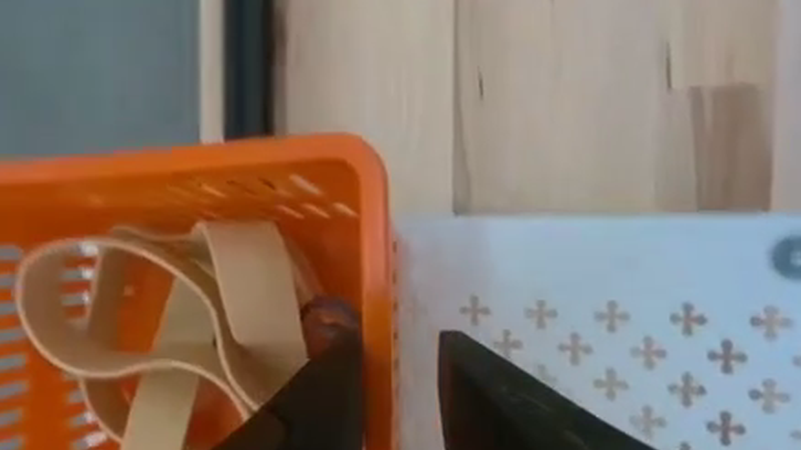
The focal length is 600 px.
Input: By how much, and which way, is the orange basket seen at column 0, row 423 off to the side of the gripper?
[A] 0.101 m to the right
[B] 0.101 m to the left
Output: [B]
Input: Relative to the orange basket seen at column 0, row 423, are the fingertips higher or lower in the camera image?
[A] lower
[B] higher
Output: [B]
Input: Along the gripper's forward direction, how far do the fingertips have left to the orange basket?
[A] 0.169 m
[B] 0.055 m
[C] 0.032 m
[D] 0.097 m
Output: [C]
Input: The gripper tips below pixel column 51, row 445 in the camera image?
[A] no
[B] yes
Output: [A]
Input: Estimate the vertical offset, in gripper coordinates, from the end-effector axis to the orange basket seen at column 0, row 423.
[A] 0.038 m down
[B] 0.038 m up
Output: [A]
